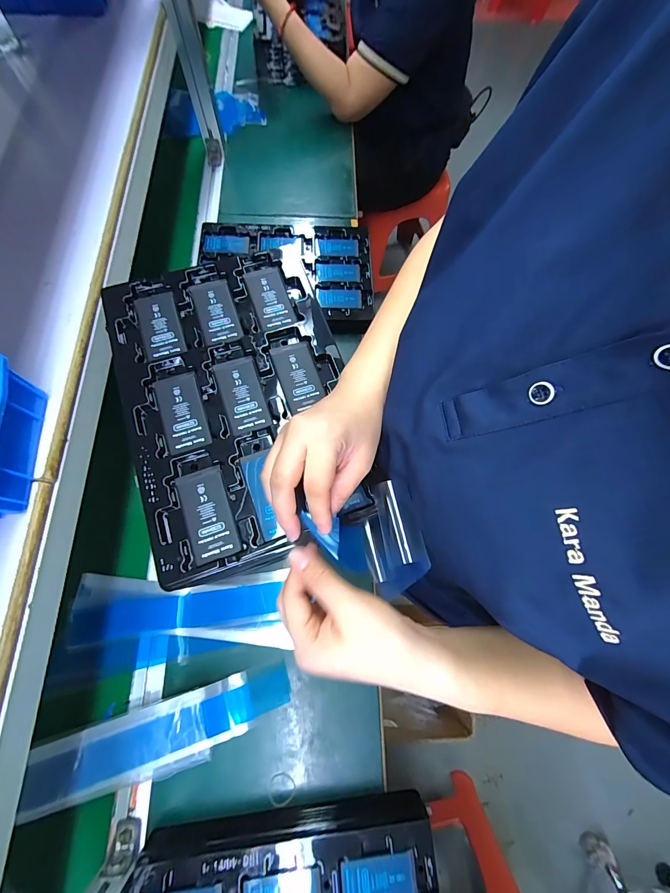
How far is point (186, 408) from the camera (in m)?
0.347
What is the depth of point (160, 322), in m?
0.379
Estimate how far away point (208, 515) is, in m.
0.321
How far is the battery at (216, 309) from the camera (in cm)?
39.3
